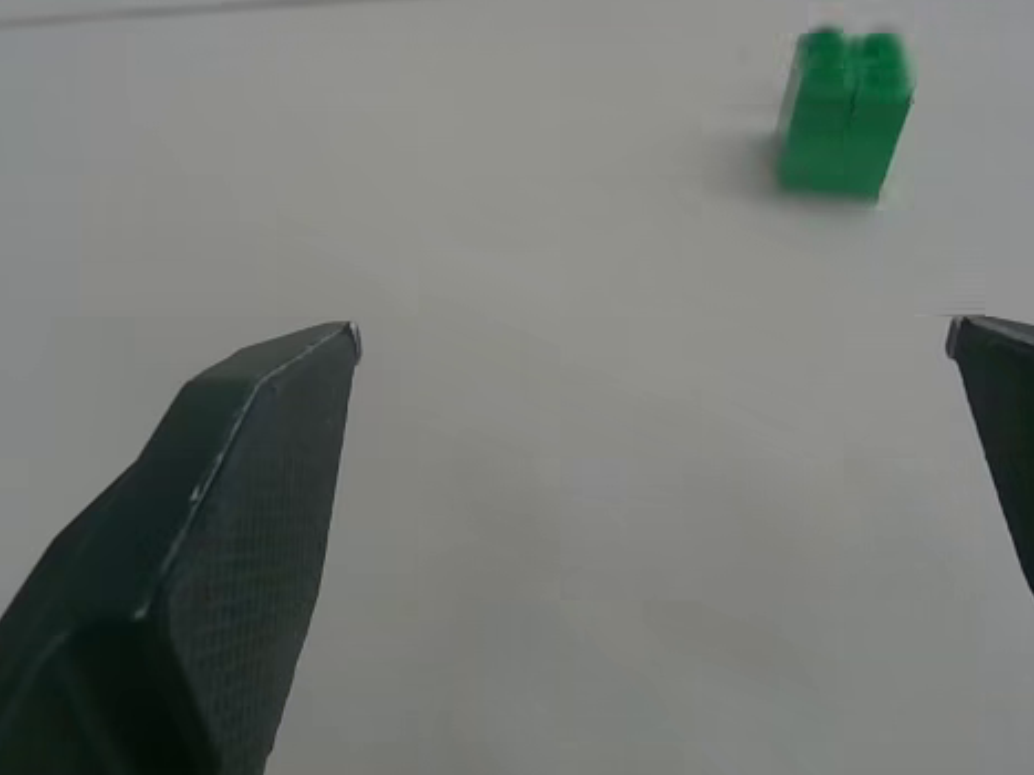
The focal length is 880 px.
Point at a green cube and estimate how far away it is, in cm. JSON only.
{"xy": [842, 111], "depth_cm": 21.8}
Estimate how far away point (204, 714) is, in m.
0.060
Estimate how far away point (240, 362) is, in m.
0.080
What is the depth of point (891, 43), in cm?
22.9
